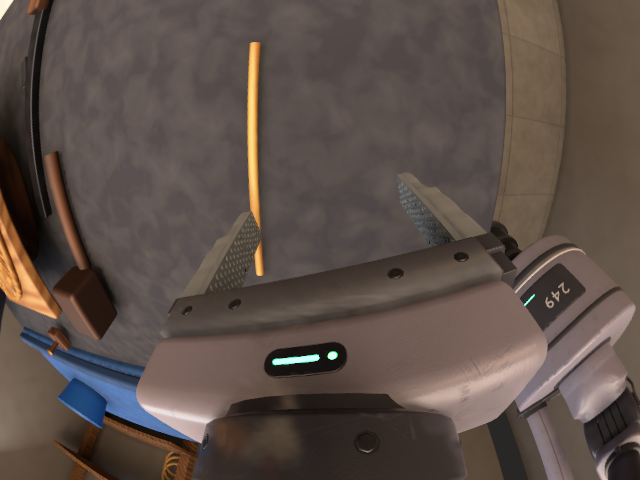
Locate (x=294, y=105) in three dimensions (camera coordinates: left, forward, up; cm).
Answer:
(2.8, 24.8, 14.9)

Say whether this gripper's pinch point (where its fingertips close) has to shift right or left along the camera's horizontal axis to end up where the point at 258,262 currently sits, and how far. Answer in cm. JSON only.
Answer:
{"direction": "left", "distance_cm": 9.1}

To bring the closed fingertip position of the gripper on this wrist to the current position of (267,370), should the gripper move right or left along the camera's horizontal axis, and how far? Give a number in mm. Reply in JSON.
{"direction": "left", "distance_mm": 16}

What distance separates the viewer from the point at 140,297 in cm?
40.4

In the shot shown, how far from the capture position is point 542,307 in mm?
313

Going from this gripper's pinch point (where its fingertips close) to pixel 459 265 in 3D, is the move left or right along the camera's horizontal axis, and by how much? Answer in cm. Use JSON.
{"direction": "right", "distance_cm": 3.5}

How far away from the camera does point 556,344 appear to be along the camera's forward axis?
256 mm

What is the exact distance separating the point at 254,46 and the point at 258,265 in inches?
11.04

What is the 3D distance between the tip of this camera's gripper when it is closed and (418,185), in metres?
0.070

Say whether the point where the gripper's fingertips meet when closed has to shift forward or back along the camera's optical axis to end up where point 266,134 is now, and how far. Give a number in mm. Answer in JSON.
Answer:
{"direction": "forward", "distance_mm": 81}

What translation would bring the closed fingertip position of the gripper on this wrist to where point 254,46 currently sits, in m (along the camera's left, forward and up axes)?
(0.074, 0.019, 0.180)

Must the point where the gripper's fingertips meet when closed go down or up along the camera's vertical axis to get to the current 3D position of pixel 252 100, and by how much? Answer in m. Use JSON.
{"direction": "up", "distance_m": 0.126}

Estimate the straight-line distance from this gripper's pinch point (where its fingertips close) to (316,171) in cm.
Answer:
11.9

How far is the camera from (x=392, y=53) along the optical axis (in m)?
0.215

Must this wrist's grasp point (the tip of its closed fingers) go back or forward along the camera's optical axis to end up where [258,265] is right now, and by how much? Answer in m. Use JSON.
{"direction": "forward", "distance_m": 0.161}

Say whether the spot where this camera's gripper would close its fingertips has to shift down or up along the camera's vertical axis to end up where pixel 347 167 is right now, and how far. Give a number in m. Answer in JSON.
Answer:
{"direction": "up", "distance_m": 0.061}

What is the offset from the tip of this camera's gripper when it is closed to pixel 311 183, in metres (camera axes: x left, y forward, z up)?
(0.015, 0.112, 0.043)

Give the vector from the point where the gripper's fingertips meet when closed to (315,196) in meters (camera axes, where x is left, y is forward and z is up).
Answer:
(0.010, 0.121, 0.029)
